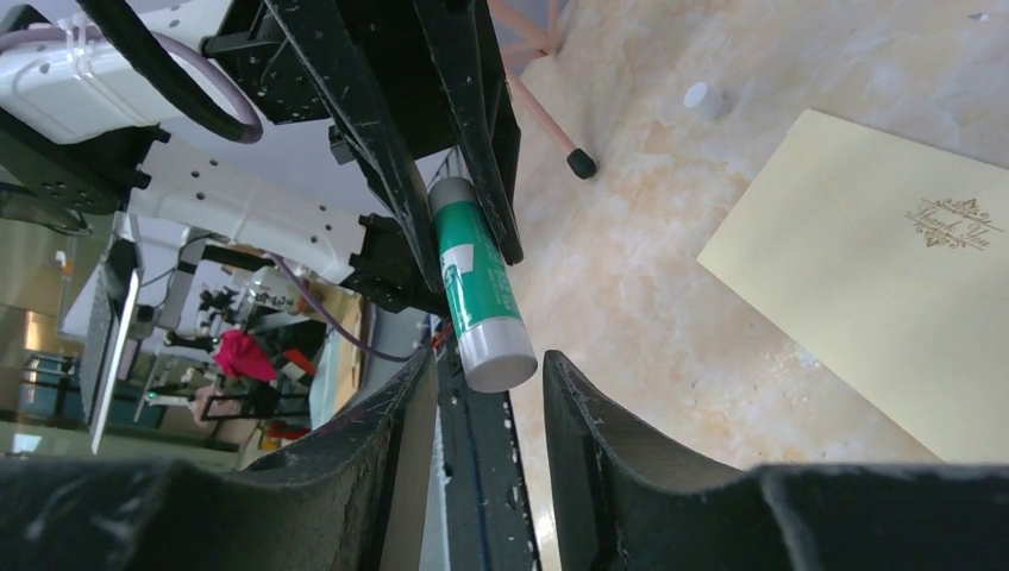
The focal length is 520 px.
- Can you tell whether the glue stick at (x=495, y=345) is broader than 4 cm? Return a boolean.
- False
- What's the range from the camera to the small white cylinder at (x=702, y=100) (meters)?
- 0.356 m.
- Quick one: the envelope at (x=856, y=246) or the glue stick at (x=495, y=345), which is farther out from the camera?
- The envelope.
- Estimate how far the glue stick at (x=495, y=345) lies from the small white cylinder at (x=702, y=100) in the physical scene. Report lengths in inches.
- 11.9 in.
